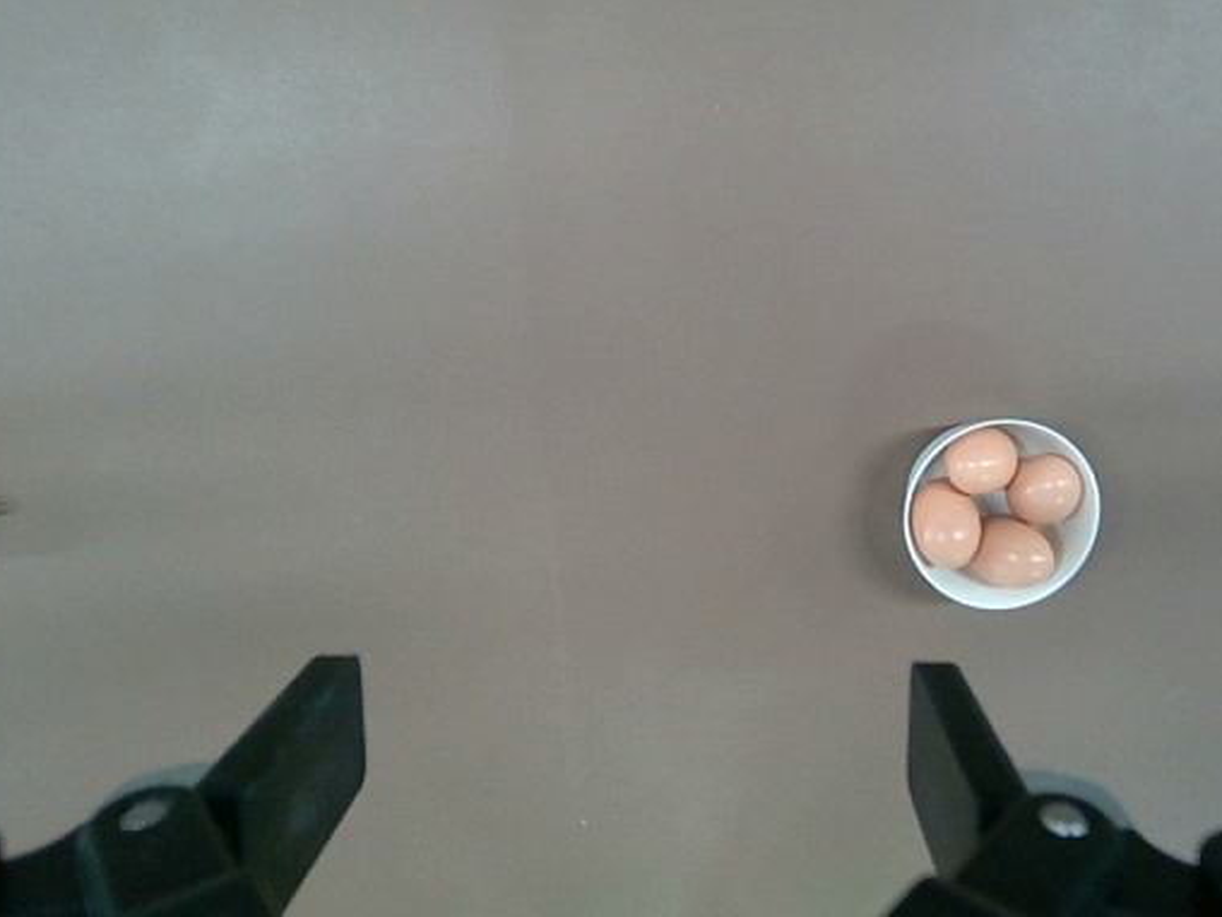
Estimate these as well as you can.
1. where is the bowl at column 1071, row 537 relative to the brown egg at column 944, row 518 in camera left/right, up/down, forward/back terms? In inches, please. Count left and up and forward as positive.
(-3, -1, +1)
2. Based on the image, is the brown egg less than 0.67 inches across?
nope
